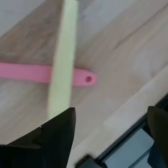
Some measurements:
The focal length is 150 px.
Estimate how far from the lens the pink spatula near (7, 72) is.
Its depth is about 11.9 centimetres.

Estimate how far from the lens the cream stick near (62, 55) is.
Its depth is about 12.5 centimetres.

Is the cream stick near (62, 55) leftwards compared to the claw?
yes

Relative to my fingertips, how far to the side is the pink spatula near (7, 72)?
Approximately 8.1 centimetres left.

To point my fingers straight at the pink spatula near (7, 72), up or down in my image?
It has to go up to point at the pink spatula near (7, 72).

